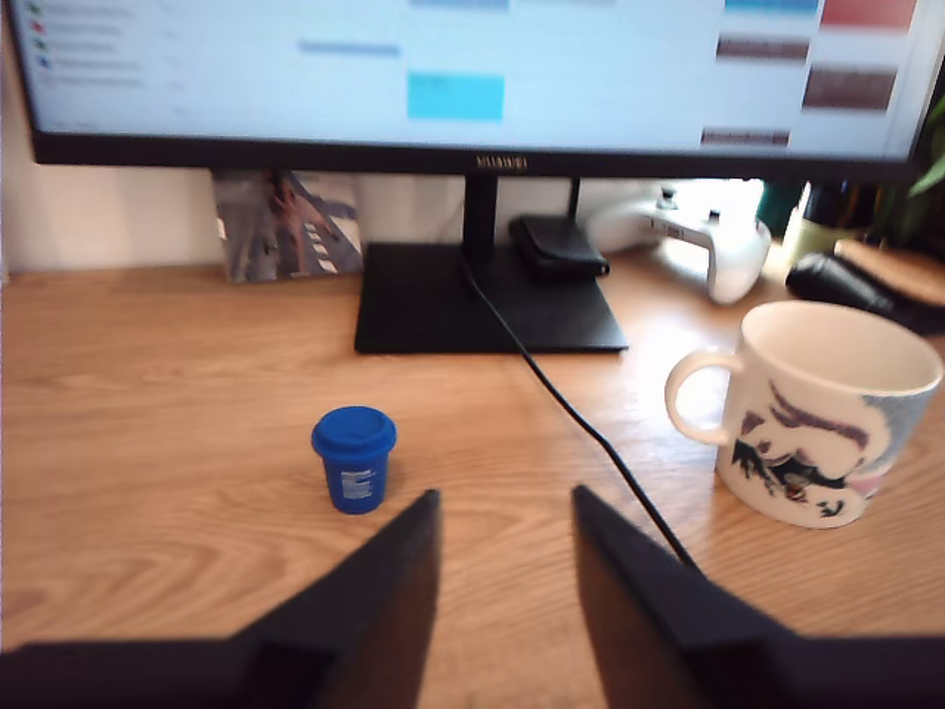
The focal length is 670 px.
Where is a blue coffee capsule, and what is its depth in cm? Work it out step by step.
Pixel: (353, 460)
Opposite edges: (354, 406), (354, 513)
Span in pixels = 513 - 406 = 107 px
True span ≈ 4.7 cm
Distance from the camera = focal length · true span / span in pixels = 670 · 4.7 / 107 = 29.4 cm
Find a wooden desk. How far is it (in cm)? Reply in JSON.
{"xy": [148, 445], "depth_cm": 33.2}
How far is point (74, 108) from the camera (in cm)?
36.4
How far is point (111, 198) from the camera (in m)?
0.49
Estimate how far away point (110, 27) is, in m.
0.35
